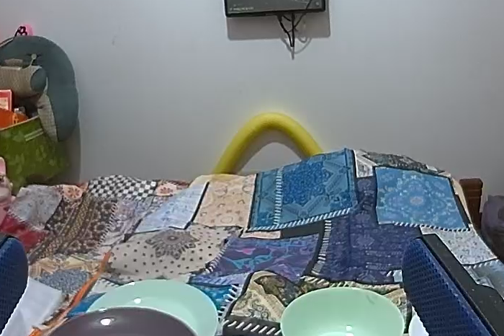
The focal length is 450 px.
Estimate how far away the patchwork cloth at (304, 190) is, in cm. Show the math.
Physical size: about 24.7 cm
Endpoints: (253, 202), (354, 179)
Apparent size = sqrt((354 - 253)^2 + (202 - 179)^2) = 104 px
Distance = focal length * physical size / apparent size = 450 * 24.7 / 104 = 106.9 cm
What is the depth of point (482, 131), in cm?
160.8
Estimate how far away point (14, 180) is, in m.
1.717
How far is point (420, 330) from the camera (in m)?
0.430
